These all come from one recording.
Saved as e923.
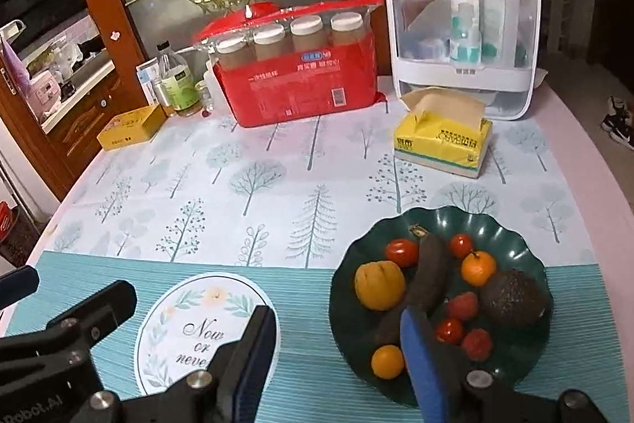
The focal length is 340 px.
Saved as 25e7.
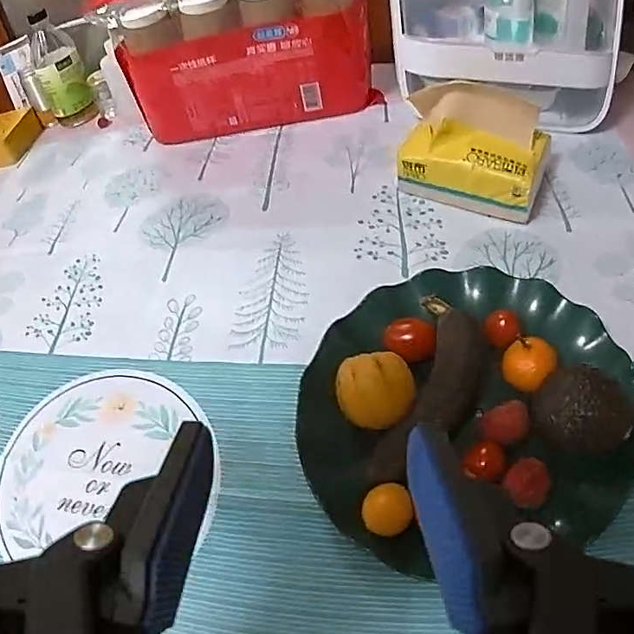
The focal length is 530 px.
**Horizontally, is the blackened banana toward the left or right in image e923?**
right

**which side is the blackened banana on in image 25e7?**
right

